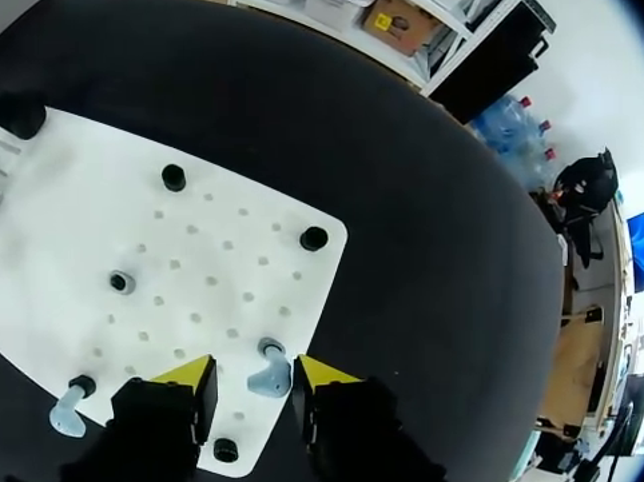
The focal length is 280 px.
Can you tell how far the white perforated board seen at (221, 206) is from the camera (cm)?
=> approximately 14.0 centimeters
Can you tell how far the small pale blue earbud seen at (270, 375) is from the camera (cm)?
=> approximately 9.7 centimeters
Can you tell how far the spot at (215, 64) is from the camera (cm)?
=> approximately 16.8 centimeters
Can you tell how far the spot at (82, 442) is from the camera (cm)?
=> approximately 8.2 centimeters
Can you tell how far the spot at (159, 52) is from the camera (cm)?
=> approximately 15.6 centimeters
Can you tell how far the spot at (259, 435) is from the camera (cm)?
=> approximately 11.8 centimeters
